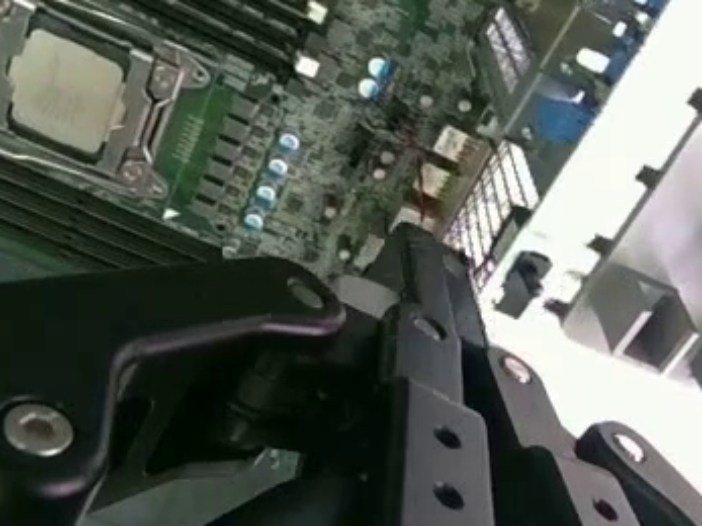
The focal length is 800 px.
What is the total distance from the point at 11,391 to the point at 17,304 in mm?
14

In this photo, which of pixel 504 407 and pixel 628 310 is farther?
pixel 628 310

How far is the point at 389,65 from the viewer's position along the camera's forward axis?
33.3 cm

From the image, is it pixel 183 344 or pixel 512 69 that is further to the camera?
pixel 512 69

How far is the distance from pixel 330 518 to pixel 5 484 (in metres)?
0.033

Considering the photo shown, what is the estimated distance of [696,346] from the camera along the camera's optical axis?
40.6 cm

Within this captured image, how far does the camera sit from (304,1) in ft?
1.047

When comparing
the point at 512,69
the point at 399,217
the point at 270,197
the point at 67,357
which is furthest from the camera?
the point at 270,197

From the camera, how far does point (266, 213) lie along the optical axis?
1.204 feet

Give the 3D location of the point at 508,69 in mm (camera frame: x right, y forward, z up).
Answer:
(49, 254, 60)

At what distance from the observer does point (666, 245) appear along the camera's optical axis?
0.380 m

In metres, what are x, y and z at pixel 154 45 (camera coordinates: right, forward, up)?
(-0.080, 0.333, 0.088)

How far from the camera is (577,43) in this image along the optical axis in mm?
218

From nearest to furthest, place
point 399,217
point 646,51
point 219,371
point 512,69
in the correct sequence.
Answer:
point 219,371 < point 646,51 < point 512,69 < point 399,217

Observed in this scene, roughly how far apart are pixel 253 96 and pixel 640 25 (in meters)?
0.173

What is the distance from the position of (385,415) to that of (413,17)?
0.257m

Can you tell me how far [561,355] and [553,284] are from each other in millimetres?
223

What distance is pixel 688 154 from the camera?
1.176ft

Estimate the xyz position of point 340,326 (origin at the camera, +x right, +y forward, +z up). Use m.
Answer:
(-0.001, 0.115, -0.009)

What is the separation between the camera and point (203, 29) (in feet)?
1.081

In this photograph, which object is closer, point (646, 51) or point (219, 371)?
point (219, 371)

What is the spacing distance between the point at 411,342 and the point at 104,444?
0.176 ft

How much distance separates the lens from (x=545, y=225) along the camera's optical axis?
19.9cm
